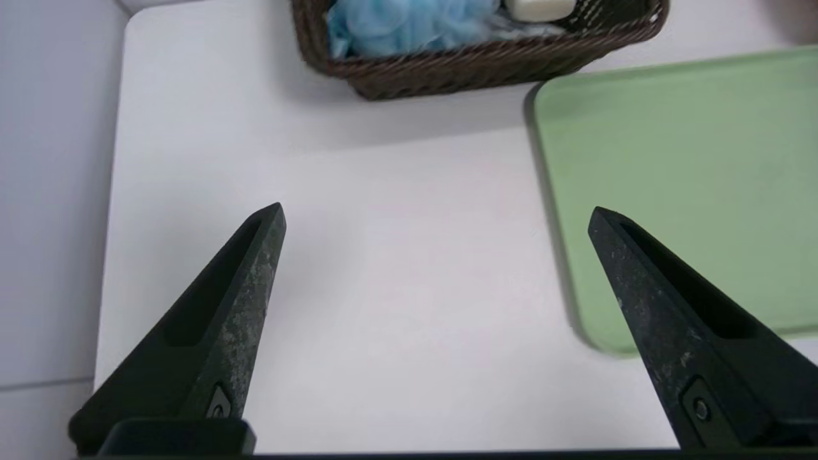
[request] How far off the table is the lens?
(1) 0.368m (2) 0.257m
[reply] 1
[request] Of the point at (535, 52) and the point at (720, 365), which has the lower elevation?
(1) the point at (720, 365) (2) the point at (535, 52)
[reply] 2
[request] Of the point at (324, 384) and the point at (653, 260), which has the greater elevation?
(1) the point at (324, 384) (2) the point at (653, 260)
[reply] 2
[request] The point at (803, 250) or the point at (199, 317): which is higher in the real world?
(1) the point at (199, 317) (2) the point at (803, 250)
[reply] 1
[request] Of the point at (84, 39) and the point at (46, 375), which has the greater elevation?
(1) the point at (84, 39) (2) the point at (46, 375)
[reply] 1
